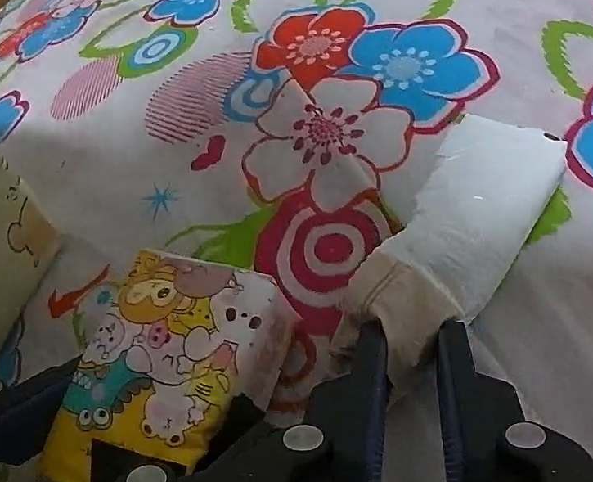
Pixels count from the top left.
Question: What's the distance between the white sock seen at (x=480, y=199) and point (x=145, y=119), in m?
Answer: about 0.167 m

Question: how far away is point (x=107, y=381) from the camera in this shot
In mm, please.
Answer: about 124 mm

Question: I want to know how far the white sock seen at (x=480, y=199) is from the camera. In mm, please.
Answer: about 132 mm

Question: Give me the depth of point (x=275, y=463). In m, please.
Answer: about 0.078 m

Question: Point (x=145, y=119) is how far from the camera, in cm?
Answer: about 23.2 cm

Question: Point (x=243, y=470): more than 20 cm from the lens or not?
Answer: no

